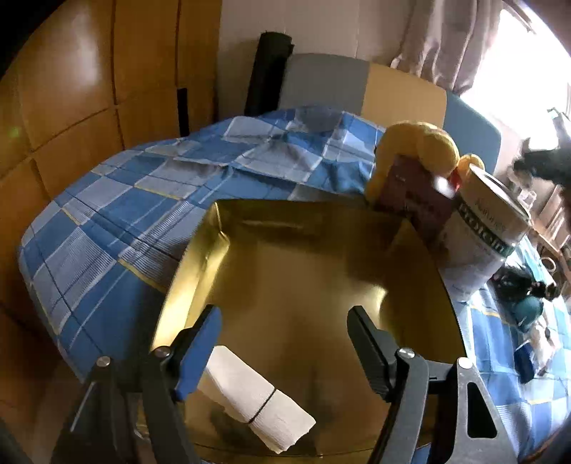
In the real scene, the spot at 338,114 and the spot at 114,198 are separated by 0.69 metres, point to point.
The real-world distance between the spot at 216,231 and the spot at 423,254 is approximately 0.27 metres.
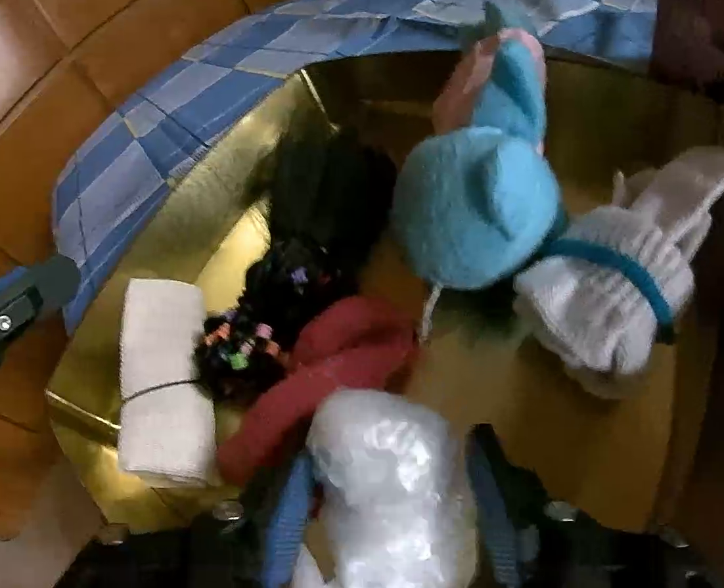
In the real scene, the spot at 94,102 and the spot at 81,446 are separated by 0.80 metres, point to point.
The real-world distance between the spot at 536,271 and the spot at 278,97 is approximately 0.21 metres.
